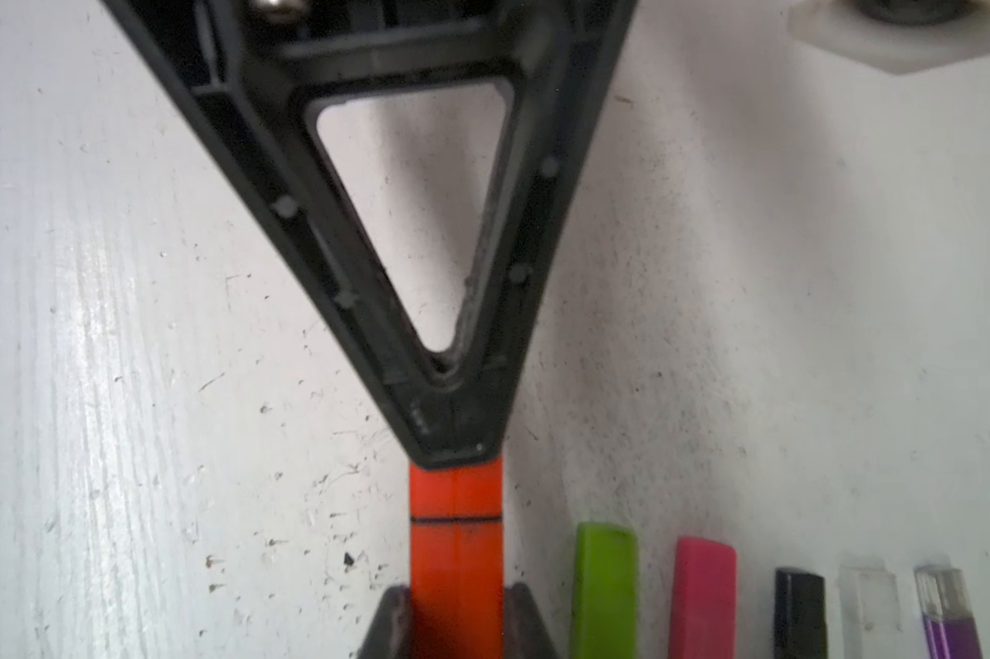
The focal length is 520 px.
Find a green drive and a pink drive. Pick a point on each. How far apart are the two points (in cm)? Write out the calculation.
Green drive: at (606, 628), depth ≈ 16.3 cm
Pink drive: at (701, 642), depth ≈ 16.8 cm
Offset in the image plane ≈ 3.3 cm
Depth offset = 16.8 − 16.3 = 0.5 cm
Distance = √(offset in the image plane² + depth offset²) = √(3.3² + 0.5²) = 3.3 cm
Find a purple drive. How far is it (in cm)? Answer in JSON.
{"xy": [959, 650], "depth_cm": 18.8}
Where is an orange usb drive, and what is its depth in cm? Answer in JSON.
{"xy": [456, 555], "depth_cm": 9.3}
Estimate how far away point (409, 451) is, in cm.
8.7
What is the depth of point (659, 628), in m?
0.17
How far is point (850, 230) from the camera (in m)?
0.23
